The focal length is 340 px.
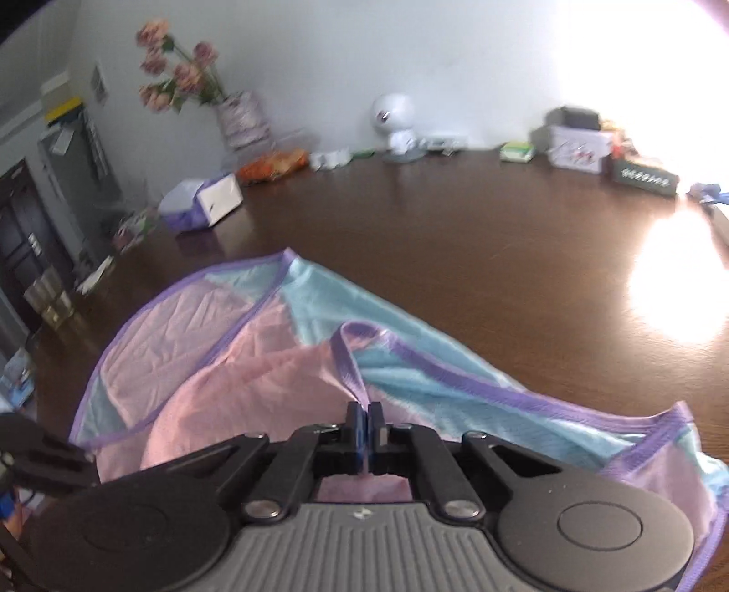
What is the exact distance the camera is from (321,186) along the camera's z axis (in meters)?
0.56

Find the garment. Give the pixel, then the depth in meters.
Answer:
[319, 364], 0.202 meters

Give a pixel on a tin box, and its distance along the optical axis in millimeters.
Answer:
[576, 148], 380 millimeters

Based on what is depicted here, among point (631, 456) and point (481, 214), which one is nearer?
point (631, 456)

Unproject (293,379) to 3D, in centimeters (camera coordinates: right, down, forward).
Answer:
(-4.3, 3.0, 20.1)

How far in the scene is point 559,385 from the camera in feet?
0.55

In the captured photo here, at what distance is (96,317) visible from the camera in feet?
1.43

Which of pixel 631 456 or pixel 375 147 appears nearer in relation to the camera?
pixel 631 456

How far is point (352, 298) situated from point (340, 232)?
5.90 inches

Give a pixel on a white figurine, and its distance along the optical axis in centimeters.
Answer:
(396,122), 52.1 centimeters

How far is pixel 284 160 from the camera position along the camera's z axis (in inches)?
27.90

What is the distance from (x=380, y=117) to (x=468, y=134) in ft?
0.57

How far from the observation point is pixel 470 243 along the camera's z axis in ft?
0.98

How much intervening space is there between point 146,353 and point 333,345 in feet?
0.72

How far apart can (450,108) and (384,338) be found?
0.56 m

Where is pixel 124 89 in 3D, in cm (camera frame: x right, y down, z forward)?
(-142.6, -143.4, 123.1)

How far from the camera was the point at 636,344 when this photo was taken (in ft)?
0.55

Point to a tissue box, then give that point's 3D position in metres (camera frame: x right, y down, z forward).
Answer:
(205, 203), at (-0.285, -0.228, 0.532)

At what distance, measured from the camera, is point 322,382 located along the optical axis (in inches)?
7.59

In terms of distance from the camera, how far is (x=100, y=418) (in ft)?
0.77

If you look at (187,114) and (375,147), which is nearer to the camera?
(375,147)
